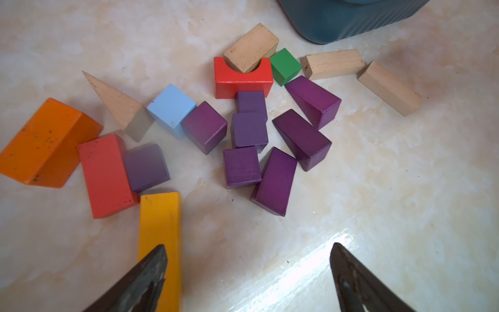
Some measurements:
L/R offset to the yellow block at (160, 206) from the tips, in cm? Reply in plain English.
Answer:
The arm's lateral step to align the jaws with the yellow block at (160, 206) is 7.0 cm left.
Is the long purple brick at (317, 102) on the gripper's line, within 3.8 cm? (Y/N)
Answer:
N
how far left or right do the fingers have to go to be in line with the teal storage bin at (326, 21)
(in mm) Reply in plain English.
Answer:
The side-to-side move that centers the gripper on the teal storage bin at (326, 21) is 91 mm right.
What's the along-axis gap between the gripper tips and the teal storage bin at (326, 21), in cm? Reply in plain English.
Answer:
To be level with the teal storage bin at (326, 21), the gripper must still advance 17.6 cm.
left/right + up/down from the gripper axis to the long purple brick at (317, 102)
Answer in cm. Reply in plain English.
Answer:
Aligning the claw with the long purple brick at (317, 102) in the gripper's frame takes 7.7 cm right and 4.8 cm up.
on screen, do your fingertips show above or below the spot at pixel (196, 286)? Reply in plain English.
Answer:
In the image, the fingertips are above the spot at pixel (196, 286).
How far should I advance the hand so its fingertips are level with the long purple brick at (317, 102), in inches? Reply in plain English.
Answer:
In the pointing direction, the distance still to close between the jaws and the long purple brick at (317, 102) is 5.0 in.
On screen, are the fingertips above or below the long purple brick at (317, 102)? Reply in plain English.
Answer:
The fingertips appear below the long purple brick at (317, 102) in the frame.
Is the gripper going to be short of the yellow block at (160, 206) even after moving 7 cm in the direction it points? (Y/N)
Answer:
N
